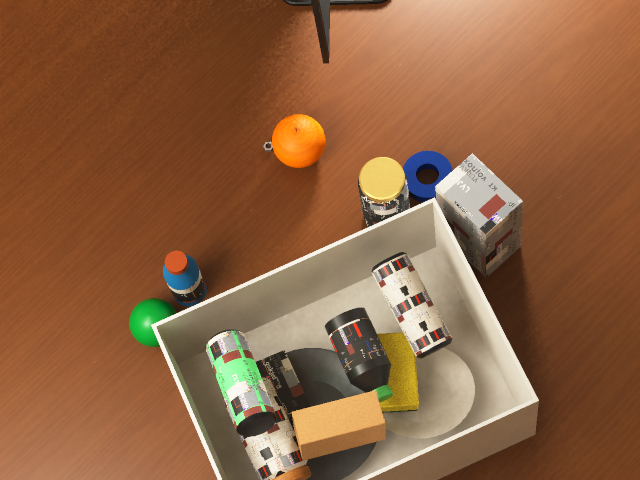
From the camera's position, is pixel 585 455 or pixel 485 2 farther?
pixel 485 2

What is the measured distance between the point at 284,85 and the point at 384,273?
0.40 metres

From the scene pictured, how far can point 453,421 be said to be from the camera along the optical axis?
2.31 meters

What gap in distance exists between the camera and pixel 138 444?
7.792ft

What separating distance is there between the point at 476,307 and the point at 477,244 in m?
0.08

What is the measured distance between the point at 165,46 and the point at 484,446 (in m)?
0.77

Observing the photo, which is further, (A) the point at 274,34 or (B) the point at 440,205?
(A) the point at 274,34

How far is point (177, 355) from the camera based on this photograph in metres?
2.38

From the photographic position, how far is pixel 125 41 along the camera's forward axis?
2592 mm

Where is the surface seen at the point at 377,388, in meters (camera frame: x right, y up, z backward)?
(0.073, -0.190, -2.251)

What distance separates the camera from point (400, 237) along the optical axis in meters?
2.34

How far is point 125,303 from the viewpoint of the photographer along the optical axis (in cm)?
244.8

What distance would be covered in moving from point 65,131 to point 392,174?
0.52 m

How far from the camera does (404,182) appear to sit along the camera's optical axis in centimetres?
233.4

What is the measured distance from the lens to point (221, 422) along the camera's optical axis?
237.3 cm

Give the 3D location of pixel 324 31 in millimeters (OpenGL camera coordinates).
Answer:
(6, 274, -2315)
